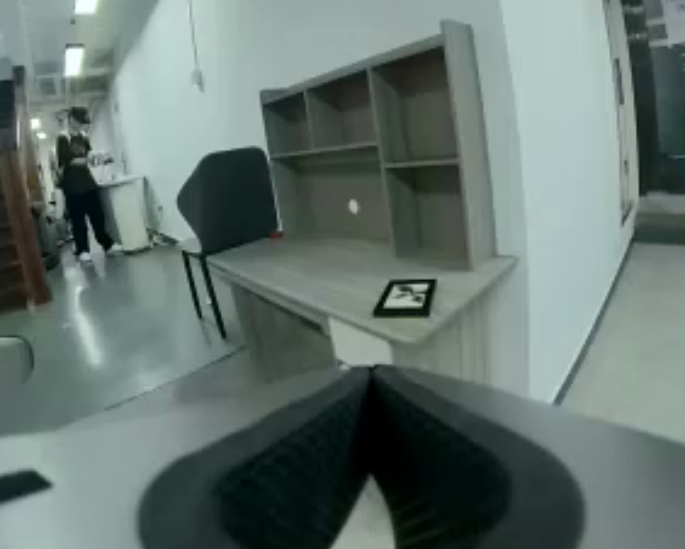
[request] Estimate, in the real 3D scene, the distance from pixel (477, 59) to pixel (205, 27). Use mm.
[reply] 1736 mm.
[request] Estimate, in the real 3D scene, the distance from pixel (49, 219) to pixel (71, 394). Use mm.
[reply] 3130 mm.
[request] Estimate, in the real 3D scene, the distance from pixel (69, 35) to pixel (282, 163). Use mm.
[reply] 3875 mm.
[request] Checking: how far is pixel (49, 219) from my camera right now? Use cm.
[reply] 352.1 cm.
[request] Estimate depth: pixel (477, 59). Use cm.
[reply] 75.8 cm.
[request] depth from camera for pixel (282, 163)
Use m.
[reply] 1.441 m.
